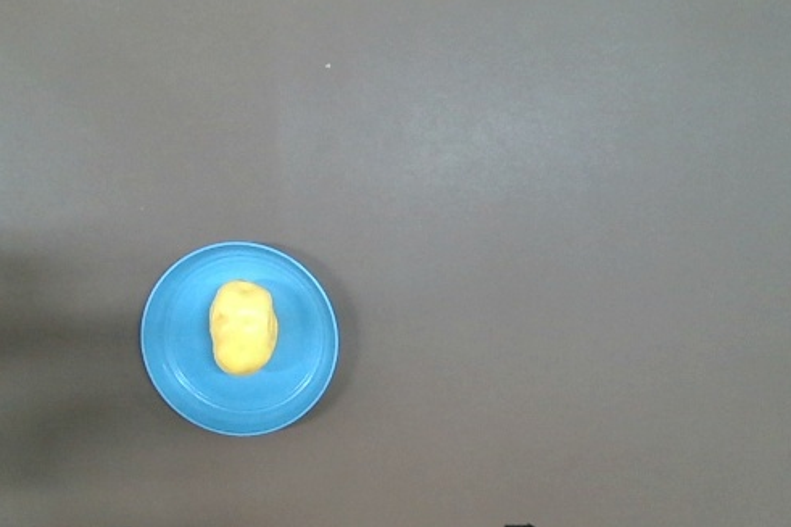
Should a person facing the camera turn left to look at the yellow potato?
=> no
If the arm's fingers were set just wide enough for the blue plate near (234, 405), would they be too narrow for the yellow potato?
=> no
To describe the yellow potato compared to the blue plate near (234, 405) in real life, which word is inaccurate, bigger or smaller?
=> bigger
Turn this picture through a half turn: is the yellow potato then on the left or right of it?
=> right
